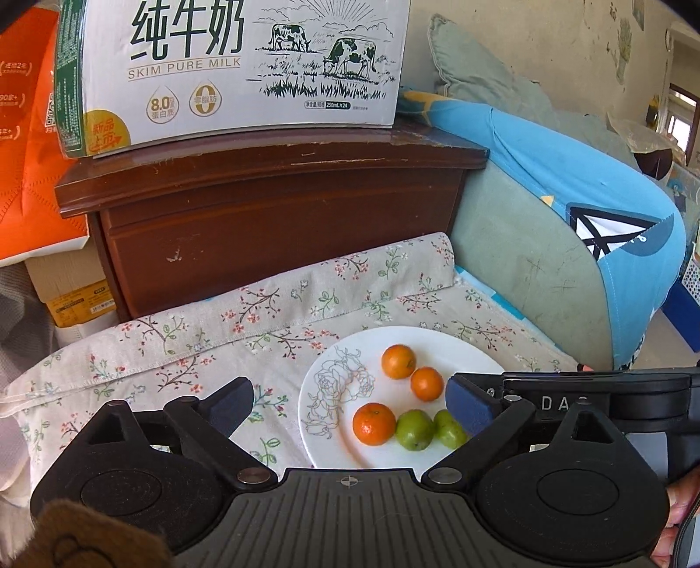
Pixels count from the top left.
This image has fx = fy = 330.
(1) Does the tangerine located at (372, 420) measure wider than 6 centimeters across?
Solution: No.
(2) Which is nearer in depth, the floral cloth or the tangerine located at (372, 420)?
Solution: The tangerine.
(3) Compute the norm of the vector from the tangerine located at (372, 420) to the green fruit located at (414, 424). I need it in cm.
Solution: 3.1 centimeters.
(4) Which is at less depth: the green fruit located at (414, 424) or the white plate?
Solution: The green fruit.
